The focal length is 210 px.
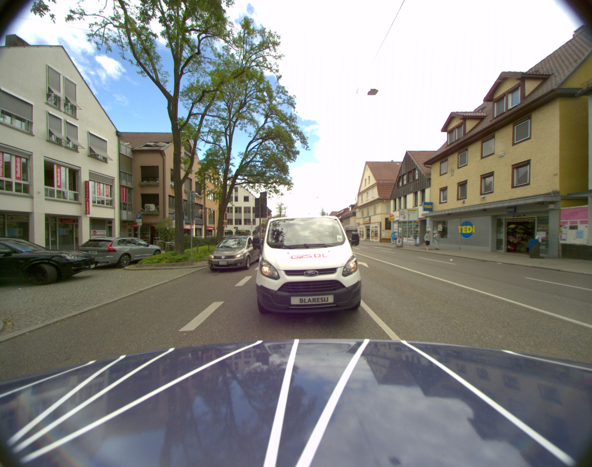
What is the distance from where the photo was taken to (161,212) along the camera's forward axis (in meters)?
24.4

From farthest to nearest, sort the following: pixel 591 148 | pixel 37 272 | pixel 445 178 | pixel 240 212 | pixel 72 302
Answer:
1. pixel 240 212
2. pixel 445 178
3. pixel 591 148
4. pixel 37 272
5. pixel 72 302

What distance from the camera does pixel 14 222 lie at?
585 inches

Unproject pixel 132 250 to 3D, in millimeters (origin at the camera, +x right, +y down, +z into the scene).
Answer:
(-9443, 832, 11903)

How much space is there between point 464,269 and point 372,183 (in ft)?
104

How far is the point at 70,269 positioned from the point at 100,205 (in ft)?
50.5

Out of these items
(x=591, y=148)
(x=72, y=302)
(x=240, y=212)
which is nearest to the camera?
(x=72, y=302)

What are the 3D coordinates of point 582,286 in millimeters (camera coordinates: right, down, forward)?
(8739, 1534, 6355)

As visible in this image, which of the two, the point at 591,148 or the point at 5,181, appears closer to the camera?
the point at 591,148

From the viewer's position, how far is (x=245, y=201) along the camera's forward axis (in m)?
59.4

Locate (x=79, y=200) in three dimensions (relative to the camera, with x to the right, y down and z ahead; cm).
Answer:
(-1798, -295, 1715)

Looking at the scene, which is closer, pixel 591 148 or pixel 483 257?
pixel 591 148

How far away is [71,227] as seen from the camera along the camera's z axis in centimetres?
1929

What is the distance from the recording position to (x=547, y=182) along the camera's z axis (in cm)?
1142

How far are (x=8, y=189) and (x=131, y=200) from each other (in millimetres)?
10433

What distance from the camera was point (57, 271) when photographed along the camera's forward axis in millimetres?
7730

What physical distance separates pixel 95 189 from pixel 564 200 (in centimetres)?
3294

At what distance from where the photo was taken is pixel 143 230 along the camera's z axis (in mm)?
32833

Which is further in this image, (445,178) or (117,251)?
(445,178)

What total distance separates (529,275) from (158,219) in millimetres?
30230

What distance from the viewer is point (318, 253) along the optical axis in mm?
3792

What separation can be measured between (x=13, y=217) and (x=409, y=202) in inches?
1387

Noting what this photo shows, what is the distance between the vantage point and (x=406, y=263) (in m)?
10.6
